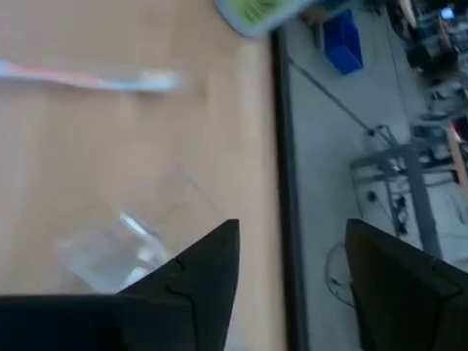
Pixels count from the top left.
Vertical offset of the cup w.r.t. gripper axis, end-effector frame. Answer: Down: 2.9 inches.
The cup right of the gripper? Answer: Nope.
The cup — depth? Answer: Approx. 9.2 inches.
